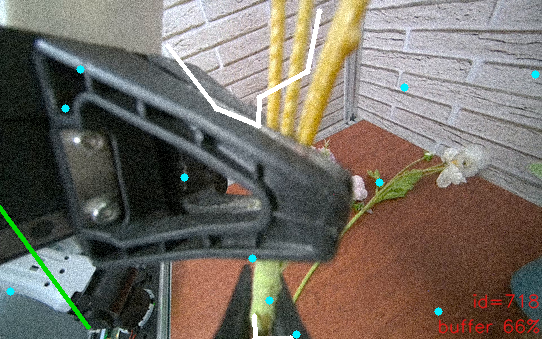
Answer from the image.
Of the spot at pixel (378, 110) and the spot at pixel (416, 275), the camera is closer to the spot at pixel (416, 275).
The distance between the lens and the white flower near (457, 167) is 35 centimeters.
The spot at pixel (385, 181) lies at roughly 47 centimeters from the camera.
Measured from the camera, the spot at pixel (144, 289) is 40 centimeters away.
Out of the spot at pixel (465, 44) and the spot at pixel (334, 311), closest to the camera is the spot at pixel (334, 311).
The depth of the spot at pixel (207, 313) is 36 centimeters.
